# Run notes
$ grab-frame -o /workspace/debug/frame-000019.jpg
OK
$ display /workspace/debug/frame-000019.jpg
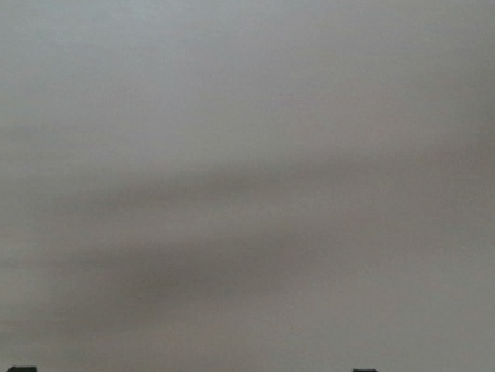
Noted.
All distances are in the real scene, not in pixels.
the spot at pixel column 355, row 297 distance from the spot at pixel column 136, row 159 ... 27.0 cm.
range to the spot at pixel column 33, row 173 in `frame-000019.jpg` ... 49.7 cm.
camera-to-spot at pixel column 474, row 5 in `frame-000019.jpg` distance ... 51.4 cm.
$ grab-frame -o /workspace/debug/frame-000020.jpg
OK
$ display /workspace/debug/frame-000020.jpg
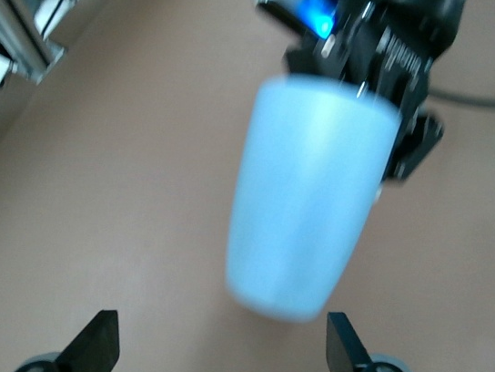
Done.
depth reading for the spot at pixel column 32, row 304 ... 47.1 cm.
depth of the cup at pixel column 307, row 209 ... 18.1 cm.
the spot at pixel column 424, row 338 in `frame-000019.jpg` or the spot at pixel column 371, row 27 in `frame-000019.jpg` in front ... The spot at pixel column 371, row 27 in `frame-000019.jpg`.
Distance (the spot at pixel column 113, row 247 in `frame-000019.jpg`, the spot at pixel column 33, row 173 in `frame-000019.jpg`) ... 10.4 cm.
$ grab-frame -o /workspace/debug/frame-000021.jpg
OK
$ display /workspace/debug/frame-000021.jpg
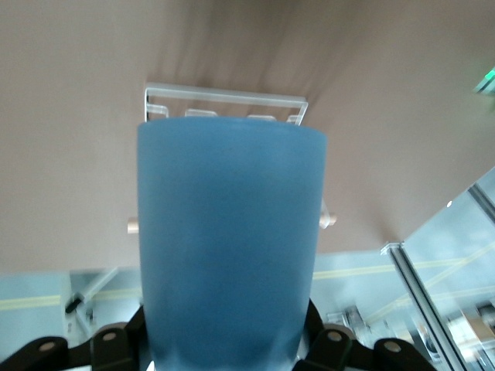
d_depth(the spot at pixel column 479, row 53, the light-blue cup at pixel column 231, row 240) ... 33.7 cm.
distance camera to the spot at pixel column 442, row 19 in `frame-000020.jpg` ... 21.7 cm.
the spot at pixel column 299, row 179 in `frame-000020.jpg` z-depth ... 17.9 cm.
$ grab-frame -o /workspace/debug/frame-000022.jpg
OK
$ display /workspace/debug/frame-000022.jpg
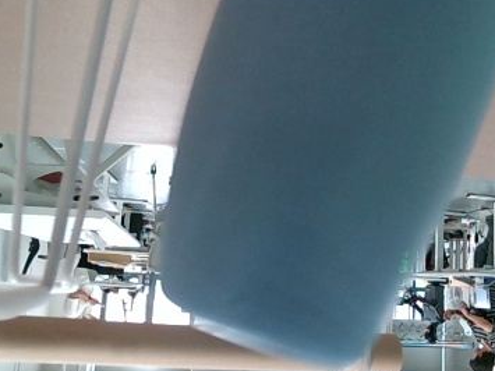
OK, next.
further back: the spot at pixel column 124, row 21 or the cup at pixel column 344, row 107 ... The spot at pixel column 124, row 21.
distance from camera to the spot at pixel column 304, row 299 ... 13.3 cm.
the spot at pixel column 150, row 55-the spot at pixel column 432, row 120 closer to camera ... The spot at pixel column 432, row 120.
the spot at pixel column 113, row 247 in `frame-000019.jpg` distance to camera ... 52.2 cm.
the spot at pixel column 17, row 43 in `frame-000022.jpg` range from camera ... 35.2 cm.
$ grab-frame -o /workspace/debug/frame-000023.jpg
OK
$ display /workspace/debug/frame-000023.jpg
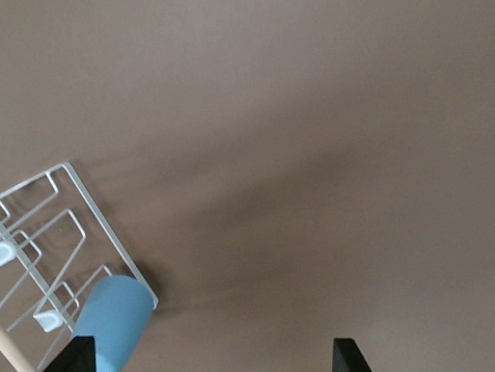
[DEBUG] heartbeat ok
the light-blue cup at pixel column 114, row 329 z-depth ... 40.9 cm.
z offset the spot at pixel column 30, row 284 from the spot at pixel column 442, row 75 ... 9.4 cm.
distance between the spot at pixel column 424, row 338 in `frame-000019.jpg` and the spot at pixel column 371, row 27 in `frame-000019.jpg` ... 33.8 cm.
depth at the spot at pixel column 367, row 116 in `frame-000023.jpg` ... 46.3 cm.
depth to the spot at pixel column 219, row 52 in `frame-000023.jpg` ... 44.3 cm.
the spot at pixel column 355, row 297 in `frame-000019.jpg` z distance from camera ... 56.6 cm.
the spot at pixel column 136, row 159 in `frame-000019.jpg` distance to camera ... 50.7 cm.
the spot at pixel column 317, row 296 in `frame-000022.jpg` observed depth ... 13.3 cm.
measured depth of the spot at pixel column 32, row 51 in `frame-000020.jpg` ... 51.8 cm.
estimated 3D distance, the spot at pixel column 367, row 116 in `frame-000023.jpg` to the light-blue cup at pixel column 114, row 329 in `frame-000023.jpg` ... 36.1 cm.
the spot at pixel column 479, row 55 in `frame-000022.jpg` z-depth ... 13.7 cm.
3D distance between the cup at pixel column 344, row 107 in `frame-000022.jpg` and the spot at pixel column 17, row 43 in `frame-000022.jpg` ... 28.7 cm.
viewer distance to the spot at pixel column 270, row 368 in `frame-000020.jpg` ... 49.9 cm.
